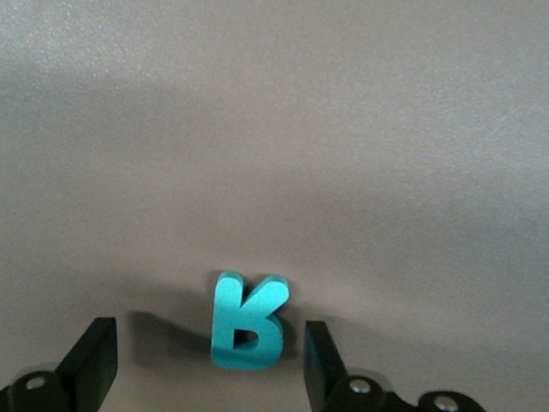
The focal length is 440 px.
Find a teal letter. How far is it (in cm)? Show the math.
Position in the image: (249, 321)
Opposite edges: (245, 370), (252, 289)
Apparent span = sqrt((252 - 245)**2 + (370 - 289)**2) = 81 px
Real span ~ 2.9 cm
Depth = focal length * real span / apparent span = 440 * 2.9 / 81 = 15.8 cm
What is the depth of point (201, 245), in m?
0.16
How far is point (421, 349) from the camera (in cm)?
15.9
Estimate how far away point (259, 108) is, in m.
0.15
